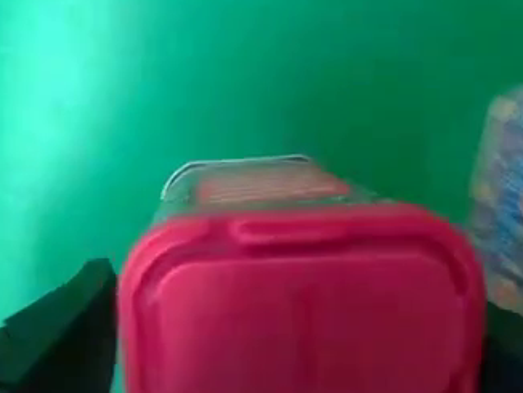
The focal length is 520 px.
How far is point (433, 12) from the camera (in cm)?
14.1
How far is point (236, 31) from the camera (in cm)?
14.2
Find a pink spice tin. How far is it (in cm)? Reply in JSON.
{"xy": [304, 323], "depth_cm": 6.6}
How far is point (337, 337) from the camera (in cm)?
6.6
